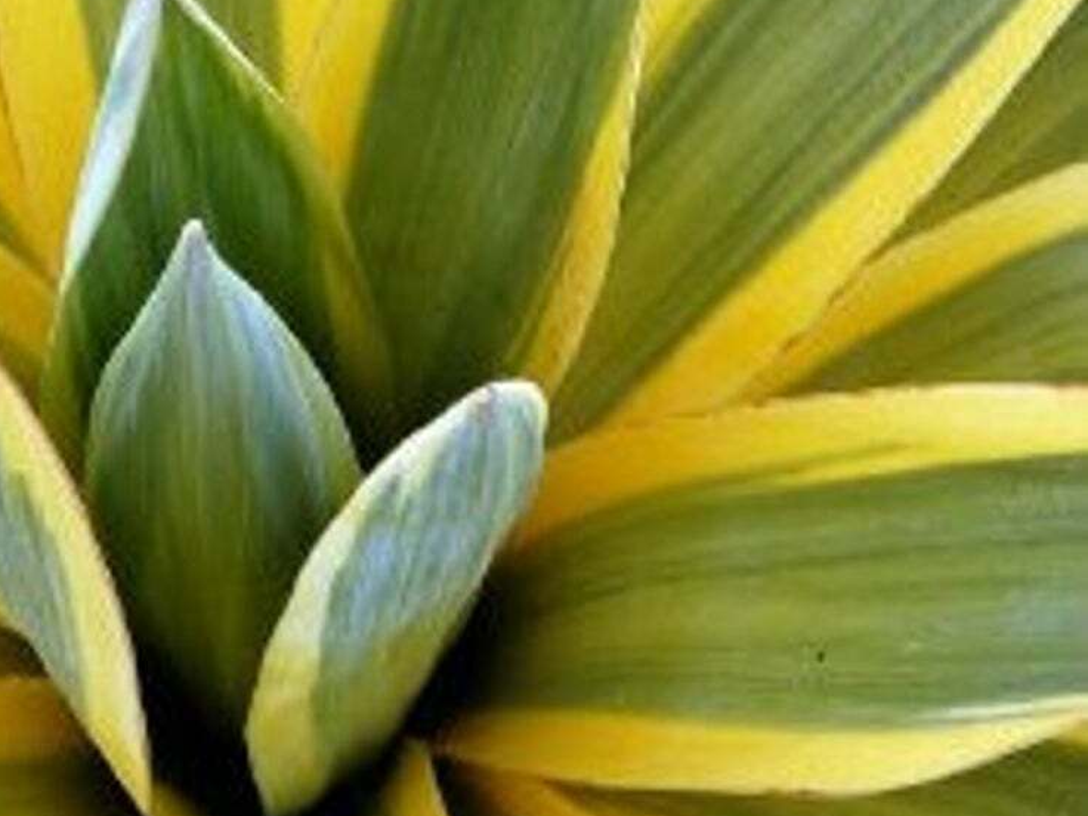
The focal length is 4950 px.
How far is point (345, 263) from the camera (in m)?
0.992
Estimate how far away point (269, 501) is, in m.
0.956
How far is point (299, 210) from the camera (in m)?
0.976
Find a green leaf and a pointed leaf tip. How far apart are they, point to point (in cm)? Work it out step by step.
Green leaf: pixel (209, 495), depth: about 95.3 cm
Pointed leaf tip: pixel (388, 593), depth: about 92.9 cm
Difference in the image plane: about 3.8 cm
Depth difference = 95.3 - 92.9 = 2.4 cm
Total distance = sqrt(difference in the image plane^2 + depth difference^2) = sqrt(3.8^2 + 2.4^2) = 4.5 cm
